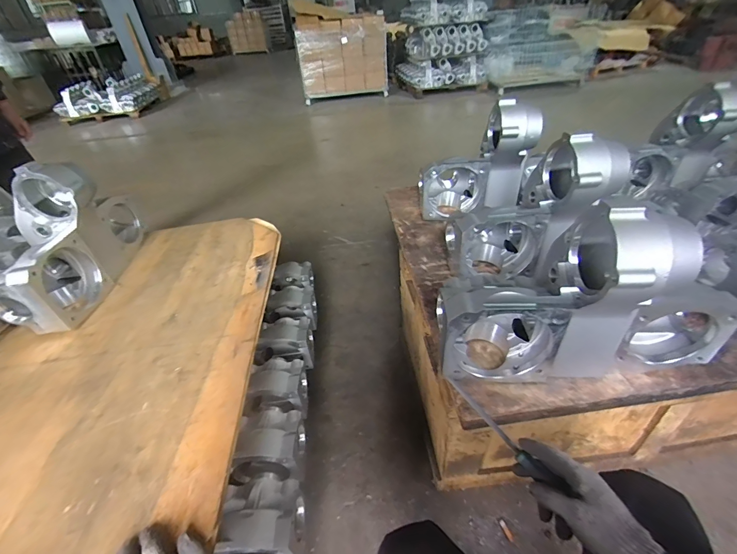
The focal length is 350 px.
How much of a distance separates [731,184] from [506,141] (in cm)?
46.1

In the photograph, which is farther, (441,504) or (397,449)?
(397,449)

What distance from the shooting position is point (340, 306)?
156.0 centimetres

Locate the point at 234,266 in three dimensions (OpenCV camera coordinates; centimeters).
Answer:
(-37.8, -3.0, 97.7)

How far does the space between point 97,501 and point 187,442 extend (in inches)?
5.31

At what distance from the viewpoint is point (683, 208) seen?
0.800 metres

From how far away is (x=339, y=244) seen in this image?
190.4 centimetres

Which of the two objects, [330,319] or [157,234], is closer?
[157,234]

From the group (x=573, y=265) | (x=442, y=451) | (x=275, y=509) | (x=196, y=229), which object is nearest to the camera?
(x=573, y=265)

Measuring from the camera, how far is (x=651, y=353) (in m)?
0.611

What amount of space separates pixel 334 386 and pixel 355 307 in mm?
420

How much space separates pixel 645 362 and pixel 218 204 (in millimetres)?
2765

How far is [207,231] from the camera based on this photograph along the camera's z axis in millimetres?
1128

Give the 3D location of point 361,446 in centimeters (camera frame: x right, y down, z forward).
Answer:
(-2.1, 51.2, 104.7)

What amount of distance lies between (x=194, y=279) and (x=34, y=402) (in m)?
0.400

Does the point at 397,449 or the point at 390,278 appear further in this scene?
the point at 390,278

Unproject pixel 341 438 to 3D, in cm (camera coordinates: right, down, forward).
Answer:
(-8.4, 50.1, 107.3)

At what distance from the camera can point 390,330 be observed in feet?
4.676

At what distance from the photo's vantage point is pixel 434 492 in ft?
3.056

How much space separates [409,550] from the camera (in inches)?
19.05

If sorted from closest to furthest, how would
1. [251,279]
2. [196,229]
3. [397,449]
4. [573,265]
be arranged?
[573,265] < [251,279] < [397,449] < [196,229]

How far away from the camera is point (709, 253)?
66.3cm

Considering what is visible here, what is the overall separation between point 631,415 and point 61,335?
1352 mm
